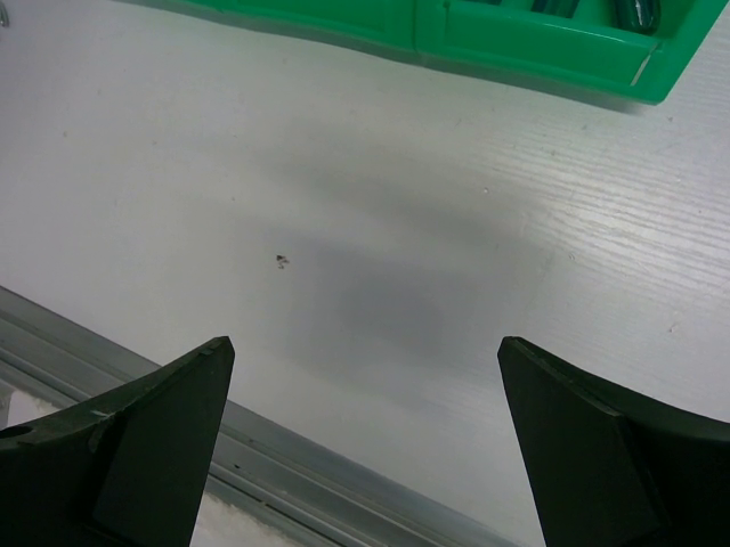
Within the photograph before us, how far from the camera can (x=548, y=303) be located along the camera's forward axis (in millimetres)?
251

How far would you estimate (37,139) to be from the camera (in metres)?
0.349

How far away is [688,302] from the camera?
0.756 feet

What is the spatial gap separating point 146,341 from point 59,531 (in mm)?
304

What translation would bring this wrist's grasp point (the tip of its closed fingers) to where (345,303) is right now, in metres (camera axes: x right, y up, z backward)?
(-0.014, 0.006, -0.141)

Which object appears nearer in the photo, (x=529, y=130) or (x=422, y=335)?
(x=529, y=130)

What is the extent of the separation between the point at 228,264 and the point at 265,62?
13.5cm

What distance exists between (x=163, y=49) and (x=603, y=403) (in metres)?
0.339

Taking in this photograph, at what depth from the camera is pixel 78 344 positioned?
0.379 m

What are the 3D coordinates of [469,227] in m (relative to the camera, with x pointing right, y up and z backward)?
(0.057, 0.028, -0.259)

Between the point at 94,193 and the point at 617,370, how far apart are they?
37.8cm

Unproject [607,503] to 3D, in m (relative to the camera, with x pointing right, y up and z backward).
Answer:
(0.044, -0.042, -0.083)

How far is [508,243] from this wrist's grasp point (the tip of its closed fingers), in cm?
13.9

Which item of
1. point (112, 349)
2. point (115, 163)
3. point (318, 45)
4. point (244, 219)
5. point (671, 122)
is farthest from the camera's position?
point (112, 349)

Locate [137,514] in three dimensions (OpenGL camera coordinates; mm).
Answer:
(-47, -48, -89)

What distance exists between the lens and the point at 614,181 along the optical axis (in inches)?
9.18

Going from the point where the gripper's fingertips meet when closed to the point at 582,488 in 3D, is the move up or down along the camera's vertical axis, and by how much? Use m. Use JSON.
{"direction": "down", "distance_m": 0.021}

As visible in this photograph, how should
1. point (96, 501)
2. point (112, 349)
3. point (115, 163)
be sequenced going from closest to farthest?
1. point (96, 501)
2. point (115, 163)
3. point (112, 349)

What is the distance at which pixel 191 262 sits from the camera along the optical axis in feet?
1.053

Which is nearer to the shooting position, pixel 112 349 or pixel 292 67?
pixel 292 67

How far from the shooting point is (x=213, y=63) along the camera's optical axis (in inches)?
11.57

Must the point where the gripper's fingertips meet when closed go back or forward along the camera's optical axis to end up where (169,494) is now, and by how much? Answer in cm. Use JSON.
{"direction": "back", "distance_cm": 4.7}

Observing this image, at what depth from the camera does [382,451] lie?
11.66 inches

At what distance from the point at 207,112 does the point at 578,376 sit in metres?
0.286

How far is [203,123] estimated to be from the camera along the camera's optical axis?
0.991 feet

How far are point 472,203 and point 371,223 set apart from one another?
6.2cm
